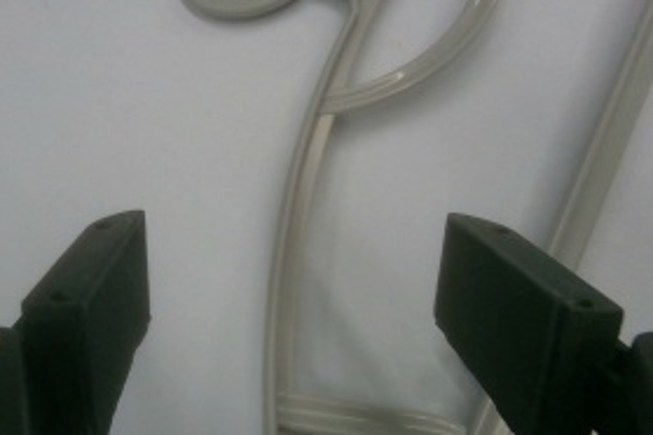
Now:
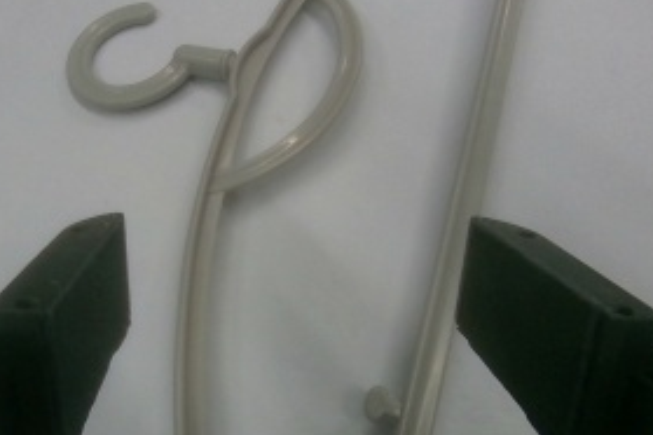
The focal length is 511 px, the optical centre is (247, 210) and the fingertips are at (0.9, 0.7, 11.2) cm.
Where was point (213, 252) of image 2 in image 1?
[317, 175]
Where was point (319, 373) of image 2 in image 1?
[411, 312]
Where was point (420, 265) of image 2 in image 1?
[539, 213]
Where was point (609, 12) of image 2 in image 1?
out of view
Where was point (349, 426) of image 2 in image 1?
[438, 367]
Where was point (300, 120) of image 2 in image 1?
[419, 51]
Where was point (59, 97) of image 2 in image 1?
out of view
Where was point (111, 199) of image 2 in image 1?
[212, 113]
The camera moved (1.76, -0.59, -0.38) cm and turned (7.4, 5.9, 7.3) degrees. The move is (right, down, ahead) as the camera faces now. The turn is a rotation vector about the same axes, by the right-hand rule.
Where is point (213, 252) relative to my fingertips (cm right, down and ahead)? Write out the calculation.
Match in image 1: (317, 175)
Lens distortion: small
Without the rotation = (317, 175) rotated by (-7.4, -5.9, -7.3) degrees = (263, 236)
Shift in x = 263 - 213 = 50 px
Pixels from centre = 263 - 247 = 16 px
Depth = (focal length * move right - pixels from centre * move ahead) / shift = (511 * 1.76 - 16 * (-0.38)) / 50 = (899.36 - (-6.08)) / 50 = 905.44 / 50 = 18.1 cm
Right of the camera = (x - centre x) * depth / focal length = (213 - 247) * 18.1 / 511 = -1.2 cm
Down from the camera = (y - centre y) * depth / focal length = (252 - 210) * 18.1 / 511 = 1.5 cm
From the fingertips = (right, down, depth) - fingertips = (-1.2, 1.5, 18.1) - (0.9, 0.7, 11.2) = (-2.1, 0.8, 6.9) cm
Between the fingers? no
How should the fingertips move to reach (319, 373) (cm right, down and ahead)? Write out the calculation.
Match in image 1: (411, 312)
Lens distortion: small
Without the rotation = (411, 312) rotated by (-7.4, -5.9, -7.3) degrees = (375, 360)
Shift in x = 375 - 319 = 56 px
Pixels from centre = 375 - 247 = 128 px
Depth = (focal length * move right - pixels from centre * move ahead) / shift = (511 * 1.76 - 128 * (-0.38)) / 56 = (899.36 - (-48.64)) / 56 = 948 / 56 = 16.9 cm
Right of the camera = (x - centre x) * depth / focal length = (319 - 247) * 16.9 / 511 = 2.4 cm
Down from the camera = (y - centre y) * depth / focal length = (373 - 210) * 16.9 / 511 = 5.4 cm
From the fingertips = (right, down, depth) - fingertips = (2.4, 5.4, 16.9) - (0.9, 0.7, 11.2) = (1.5, 4.7, 5.7) cm
Between the fingers? no
